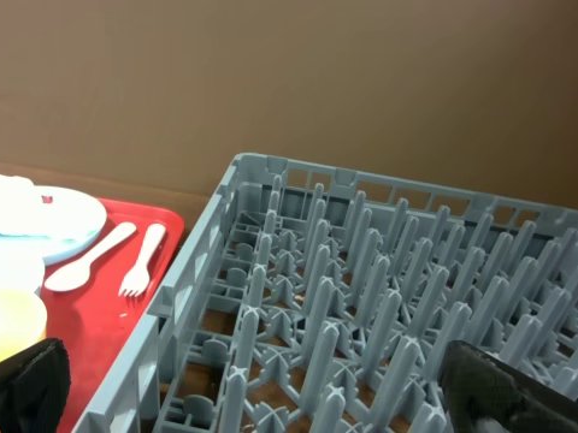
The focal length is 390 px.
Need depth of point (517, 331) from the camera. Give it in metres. Maybe 0.375 metres.
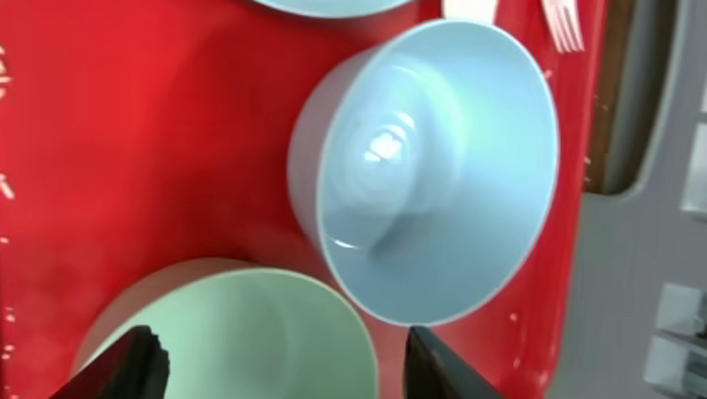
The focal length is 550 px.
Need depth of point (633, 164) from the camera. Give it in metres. Maybe 0.327 metres.
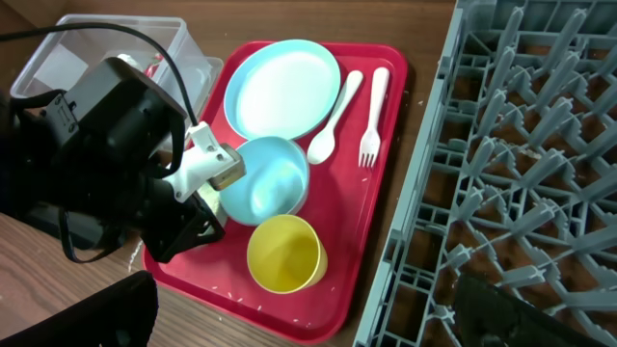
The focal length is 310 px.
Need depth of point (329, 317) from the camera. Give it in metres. Maybe 0.348 metres.
